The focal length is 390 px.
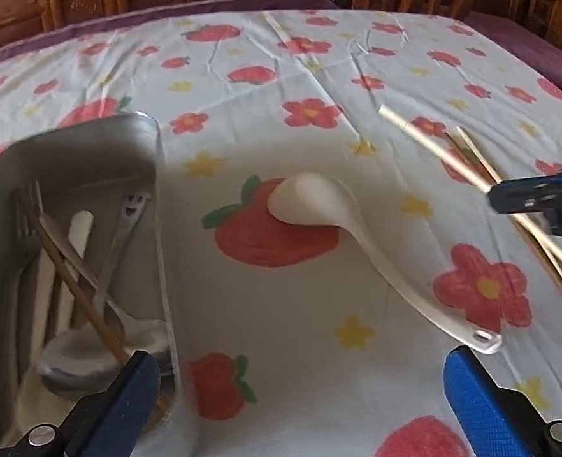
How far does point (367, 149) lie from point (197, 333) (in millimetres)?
198

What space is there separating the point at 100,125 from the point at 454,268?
24.7 cm

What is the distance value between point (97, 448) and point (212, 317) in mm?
130

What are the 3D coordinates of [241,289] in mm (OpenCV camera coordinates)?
(-22, 33, 212)

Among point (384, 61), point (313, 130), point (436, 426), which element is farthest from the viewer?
point (384, 61)

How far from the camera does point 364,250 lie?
233 mm

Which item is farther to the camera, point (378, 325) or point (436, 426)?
point (378, 325)

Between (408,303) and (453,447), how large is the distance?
84 mm

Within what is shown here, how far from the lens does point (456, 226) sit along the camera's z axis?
0.249 metres

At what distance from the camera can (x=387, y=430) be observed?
15.8 cm

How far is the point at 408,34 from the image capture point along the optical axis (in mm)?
539

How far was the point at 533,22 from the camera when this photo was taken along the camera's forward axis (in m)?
1.135

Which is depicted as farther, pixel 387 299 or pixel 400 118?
pixel 400 118

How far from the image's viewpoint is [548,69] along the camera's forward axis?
802mm

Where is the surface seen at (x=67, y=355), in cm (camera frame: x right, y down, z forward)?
(-10.2, 5.9, 15.9)

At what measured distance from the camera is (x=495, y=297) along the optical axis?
0.208 metres

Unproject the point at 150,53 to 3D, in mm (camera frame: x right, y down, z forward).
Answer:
(-169, -225, 451)

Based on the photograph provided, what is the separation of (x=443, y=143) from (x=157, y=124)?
23.7 centimetres

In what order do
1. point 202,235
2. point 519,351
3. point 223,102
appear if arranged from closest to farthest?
1. point 519,351
2. point 202,235
3. point 223,102

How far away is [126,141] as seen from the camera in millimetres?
250

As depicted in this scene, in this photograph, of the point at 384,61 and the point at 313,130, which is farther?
the point at 384,61

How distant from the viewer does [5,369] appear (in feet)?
0.544

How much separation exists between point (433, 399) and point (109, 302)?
6.90 inches
